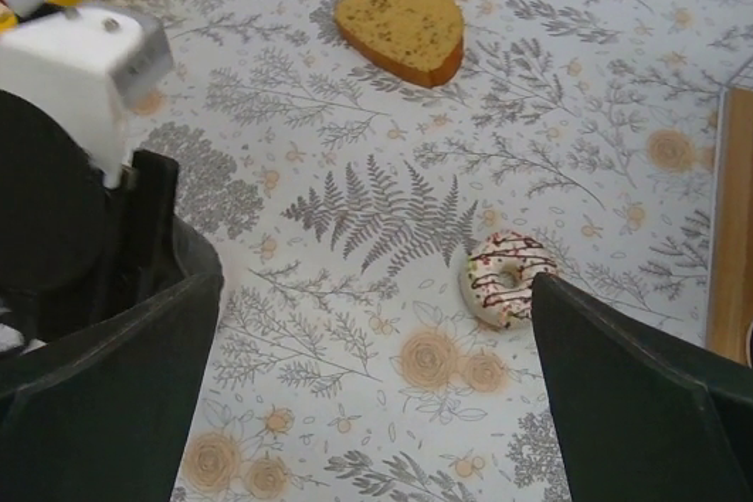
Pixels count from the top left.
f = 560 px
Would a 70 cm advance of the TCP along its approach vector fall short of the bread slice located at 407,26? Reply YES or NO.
NO.

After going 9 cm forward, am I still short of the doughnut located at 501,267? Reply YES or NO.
YES.

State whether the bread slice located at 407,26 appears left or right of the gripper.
right

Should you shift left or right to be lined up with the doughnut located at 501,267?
right

